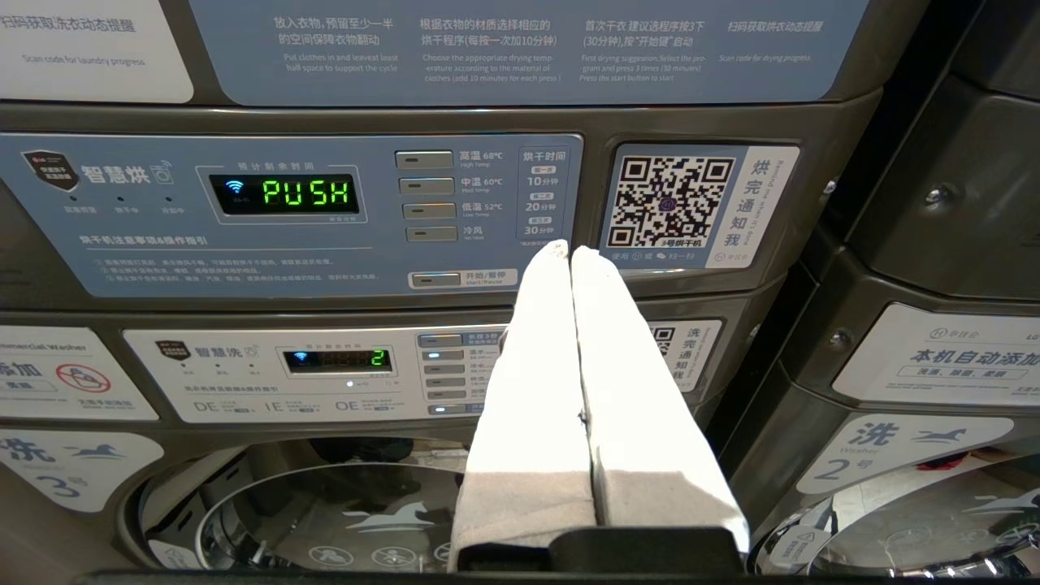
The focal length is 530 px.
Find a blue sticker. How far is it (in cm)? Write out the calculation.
Location: (312, 51)
Opposite edges: (209, 53), (845, 53)
Apparent size = 845 - 209 = 636 px
Physical size ≈ 28.3 cm
Depth = focal length · physical size / apparent size = 530 · 28.3 / 636 = 23.6 cm
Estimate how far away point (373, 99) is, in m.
0.237
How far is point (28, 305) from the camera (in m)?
0.314
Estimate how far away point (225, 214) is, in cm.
27.4
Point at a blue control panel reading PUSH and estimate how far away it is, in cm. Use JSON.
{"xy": [179, 216], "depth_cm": 27.4}
